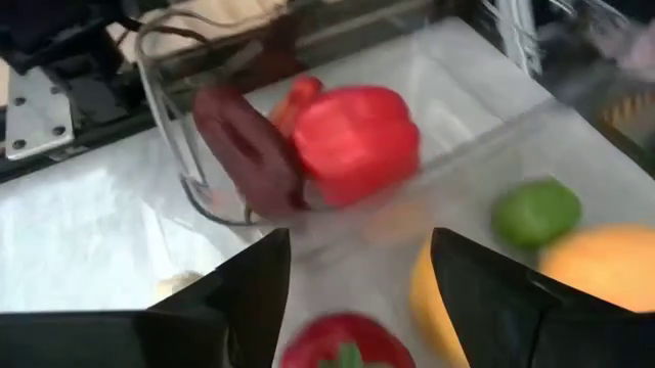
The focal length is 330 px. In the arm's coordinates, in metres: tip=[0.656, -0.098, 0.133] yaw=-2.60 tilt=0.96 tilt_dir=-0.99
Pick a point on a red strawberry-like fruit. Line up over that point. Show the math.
Red strawberry-like fruit: pixel (343, 343)
Where the gripper would land: (358, 326)
Offset right in the picture ≈ -0.008 m
Offset up in the picture ≈ -0.022 m
Picture right, in the arm's axes = (cos(yaw), sin(yaw)) = (cos(-2.60), sin(-2.60)) = (-0.857, -0.516)
Picture up, in the arm's axes = (-sin(yaw), cos(yaw)) = (0.516, -0.857)
Move = offset right × picture right + offset up × picture up = -0.008 × (-0.857, -0.516) + (-0.022) × (0.516, -0.857) = (-0.004, 0.023) m
Target = tip + move = (0.656, -0.098) + (-0.004, 0.023) = (0.652, -0.075) m
Length of the move = √((-0.004)² + 0.023²) = 0.023 m
Already lined up (within 0.02 m)? 0.023 ≥ 0.02, so no
